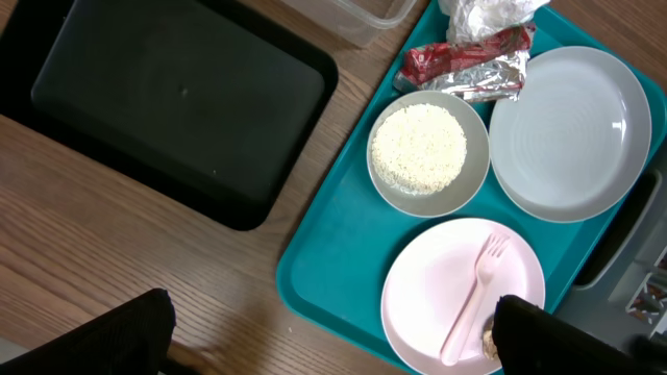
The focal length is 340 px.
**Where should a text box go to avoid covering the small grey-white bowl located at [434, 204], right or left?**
left

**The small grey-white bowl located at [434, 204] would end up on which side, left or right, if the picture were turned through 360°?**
right

